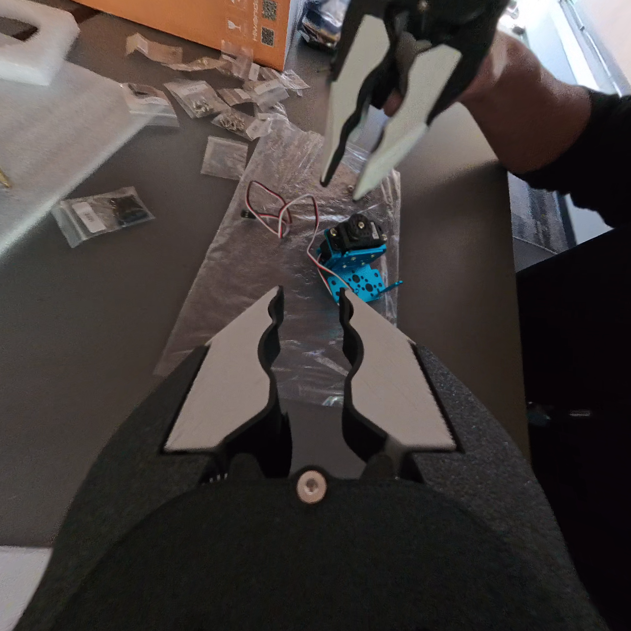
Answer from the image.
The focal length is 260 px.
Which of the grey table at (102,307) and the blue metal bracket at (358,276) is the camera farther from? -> The blue metal bracket.
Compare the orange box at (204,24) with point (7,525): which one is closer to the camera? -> Point (7,525).
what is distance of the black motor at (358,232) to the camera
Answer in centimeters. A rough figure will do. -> 21 cm.
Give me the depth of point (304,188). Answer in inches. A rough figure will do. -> 11 in.
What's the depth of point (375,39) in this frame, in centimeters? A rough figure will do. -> 17 cm.
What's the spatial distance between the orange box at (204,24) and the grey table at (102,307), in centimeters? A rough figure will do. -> 38 cm.
